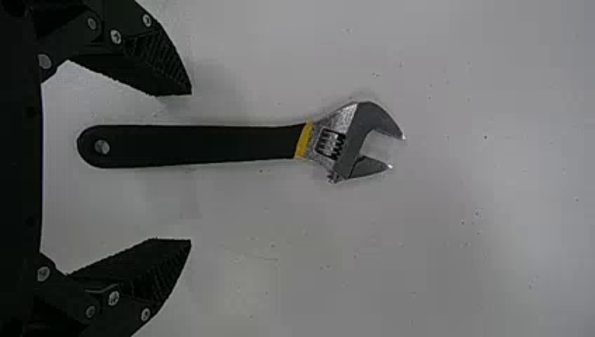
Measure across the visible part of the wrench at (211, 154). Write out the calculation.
True size ≈ 19.0 cm
Edges: (92, 165), (403, 137)
Apparent size = sqrt((403 - 92)^2 + (165 - 137)^2) = 312 px
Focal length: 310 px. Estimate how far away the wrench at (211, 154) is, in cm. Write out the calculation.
Depth = focal length * true size / apparent size = 310 * 19.0 / 312 = 18.9 cm
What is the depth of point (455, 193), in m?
0.21
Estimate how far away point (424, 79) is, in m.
0.20
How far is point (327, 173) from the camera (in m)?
0.20
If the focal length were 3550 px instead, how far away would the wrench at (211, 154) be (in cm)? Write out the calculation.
Depth = focal length * true size / apparent size = 3550 * 19.0 / 312 = 216.2 cm
